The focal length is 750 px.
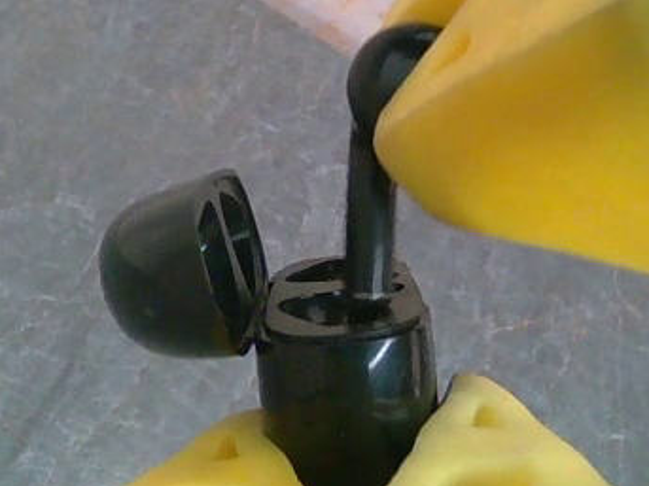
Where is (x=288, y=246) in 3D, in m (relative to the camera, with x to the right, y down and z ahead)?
(-0.025, 0.002, 0.523)

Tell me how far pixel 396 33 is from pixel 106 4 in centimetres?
64.0

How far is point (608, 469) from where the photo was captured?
1.587 feet

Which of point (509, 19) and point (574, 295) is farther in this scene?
point (574, 295)

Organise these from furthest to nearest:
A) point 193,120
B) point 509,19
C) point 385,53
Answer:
point 193,120, point 385,53, point 509,19

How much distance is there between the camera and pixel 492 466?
0.08 m

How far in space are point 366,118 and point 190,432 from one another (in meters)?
0.35

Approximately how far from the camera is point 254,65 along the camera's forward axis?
66.8 centimetres

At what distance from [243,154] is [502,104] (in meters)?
0.52

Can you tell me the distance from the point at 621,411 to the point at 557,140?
515mm

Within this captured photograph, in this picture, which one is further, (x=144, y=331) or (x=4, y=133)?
(x=4, y=133)

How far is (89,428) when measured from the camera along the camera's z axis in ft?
1.27

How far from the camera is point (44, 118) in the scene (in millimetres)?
528

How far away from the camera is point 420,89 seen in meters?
0.07

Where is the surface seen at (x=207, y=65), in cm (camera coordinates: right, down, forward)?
(-10.3, -15.6, 64.3)

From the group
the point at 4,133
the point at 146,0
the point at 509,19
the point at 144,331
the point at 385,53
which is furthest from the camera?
the point at 146,0

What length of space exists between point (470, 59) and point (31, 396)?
1.232 ft

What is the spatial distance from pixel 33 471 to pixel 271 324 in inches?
12.43

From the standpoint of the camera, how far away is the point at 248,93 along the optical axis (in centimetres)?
63.4

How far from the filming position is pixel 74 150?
51.8 centimetres

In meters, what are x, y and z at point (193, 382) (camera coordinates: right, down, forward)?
(-0.073, 0.077, 0.425)

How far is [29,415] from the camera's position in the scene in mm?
381

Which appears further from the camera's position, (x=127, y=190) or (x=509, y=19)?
(x=127, y=190)
